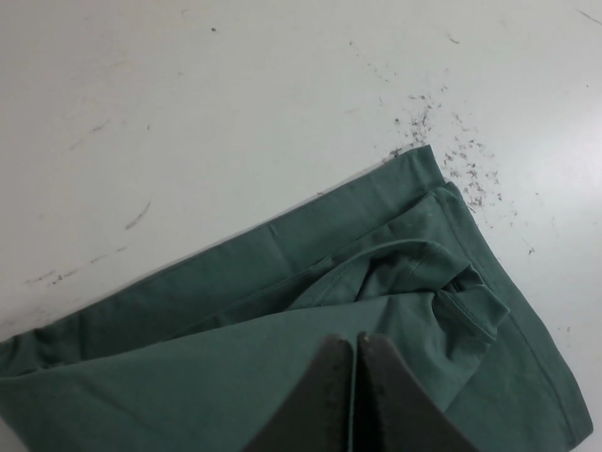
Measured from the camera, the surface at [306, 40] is 47.0 centimetres away.
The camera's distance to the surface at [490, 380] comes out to 41.1 centimetres.
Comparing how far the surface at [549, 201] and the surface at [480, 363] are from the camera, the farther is the surface at [549, 201].
